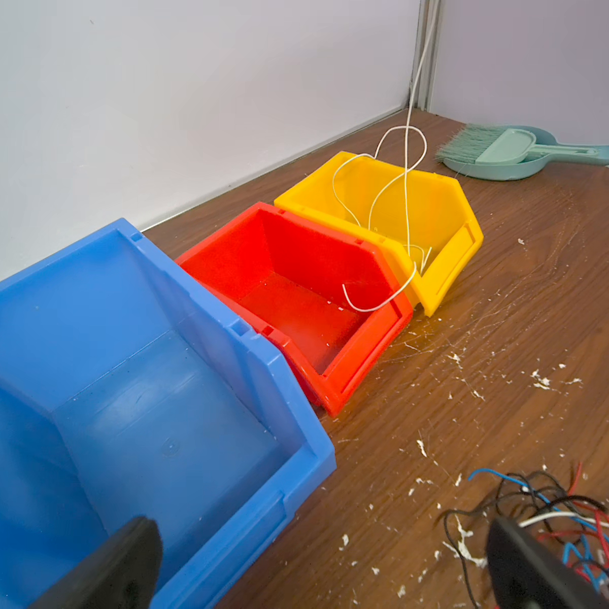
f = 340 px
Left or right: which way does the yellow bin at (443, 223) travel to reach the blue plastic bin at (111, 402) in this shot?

Left.

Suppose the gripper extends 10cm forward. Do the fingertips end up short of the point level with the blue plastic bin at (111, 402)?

Yes.

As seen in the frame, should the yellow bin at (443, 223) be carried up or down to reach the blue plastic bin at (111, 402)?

Down.

